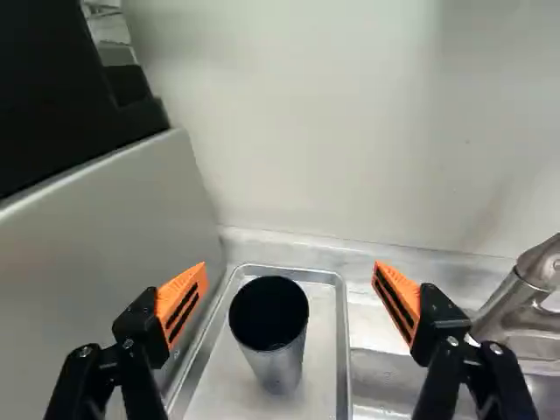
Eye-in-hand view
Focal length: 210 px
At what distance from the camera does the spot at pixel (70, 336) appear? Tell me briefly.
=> Relative to the camera, the spot at pixel (70, 336) sits at a depth of 169 millimetres.
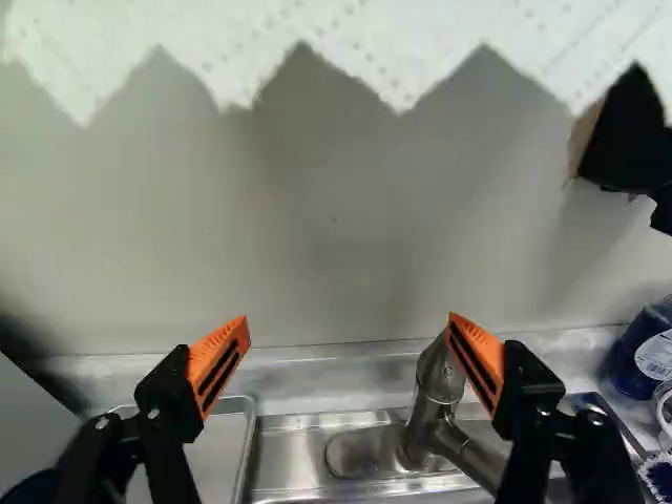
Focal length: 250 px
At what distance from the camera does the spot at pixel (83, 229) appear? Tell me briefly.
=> Relative to the camera, the spot at pixel (83, 229) sits at a depth of 260 millimetres.
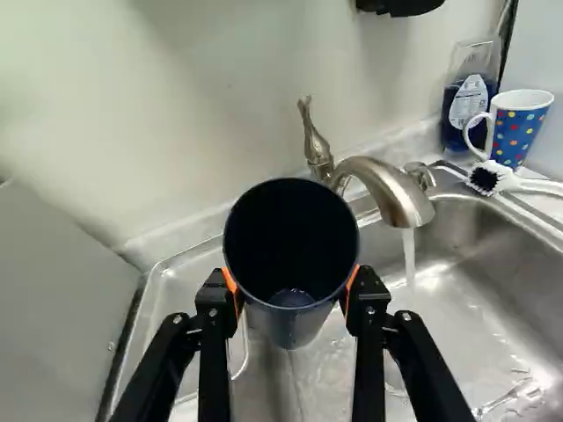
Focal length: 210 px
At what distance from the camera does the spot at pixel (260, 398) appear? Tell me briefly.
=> Relative to the camera, the spot at pixel (260, 398) sits at a depth of 338 millimetres.
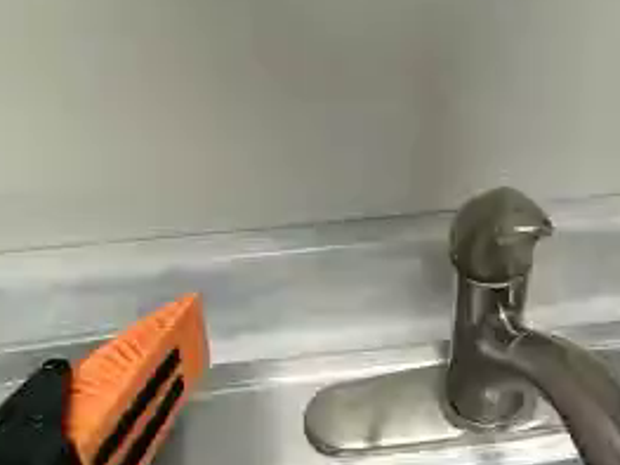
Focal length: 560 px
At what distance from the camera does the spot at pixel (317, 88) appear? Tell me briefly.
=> Relative to the camera, the spot at pixel (317, 88) sits at a depth of 362 millimetres.
